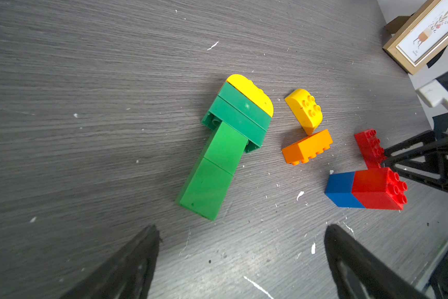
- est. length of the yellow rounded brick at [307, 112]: 2.3 inches
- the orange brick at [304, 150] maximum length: 2.7 inches
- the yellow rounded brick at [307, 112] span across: 1.4 inches
